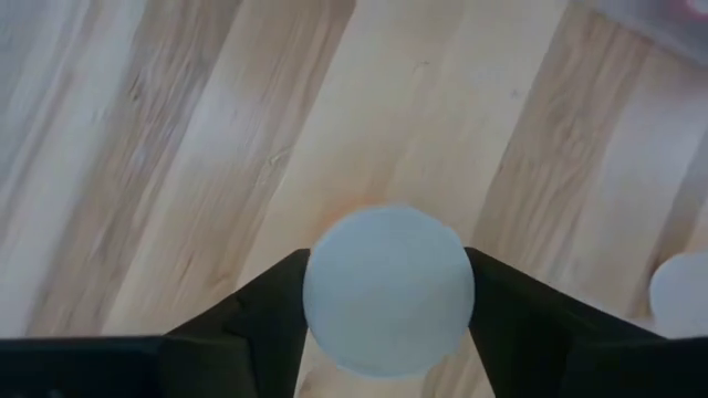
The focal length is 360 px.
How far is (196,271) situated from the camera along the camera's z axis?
0.149m

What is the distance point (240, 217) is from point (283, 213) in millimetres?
18

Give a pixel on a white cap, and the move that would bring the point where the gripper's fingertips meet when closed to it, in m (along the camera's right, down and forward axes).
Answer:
[387, 290], offset (-0.002, 0.003, -0.019)

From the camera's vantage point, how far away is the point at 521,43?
161 millimetres

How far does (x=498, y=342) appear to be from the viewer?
3.21 inches

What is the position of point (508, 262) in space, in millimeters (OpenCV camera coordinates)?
(70, 28, 166)

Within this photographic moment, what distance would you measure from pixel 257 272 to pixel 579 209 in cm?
15.1

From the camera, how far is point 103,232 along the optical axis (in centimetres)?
14.3

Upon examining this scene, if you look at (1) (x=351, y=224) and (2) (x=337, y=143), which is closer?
(1) (x=351, y=224)

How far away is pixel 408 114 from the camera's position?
0.156 metres

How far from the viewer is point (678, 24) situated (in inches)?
6.69

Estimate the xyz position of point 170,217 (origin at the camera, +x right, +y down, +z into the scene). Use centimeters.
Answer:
(-7.6, 0.6, 14.6)

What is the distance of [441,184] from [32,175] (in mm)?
167

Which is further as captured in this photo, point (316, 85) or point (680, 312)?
point (680, 312)

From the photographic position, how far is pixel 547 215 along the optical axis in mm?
167

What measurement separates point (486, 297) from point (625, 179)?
5.27 inches

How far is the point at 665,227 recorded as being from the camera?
17.5 centimetres

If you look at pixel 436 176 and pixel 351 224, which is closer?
pixel 351 224
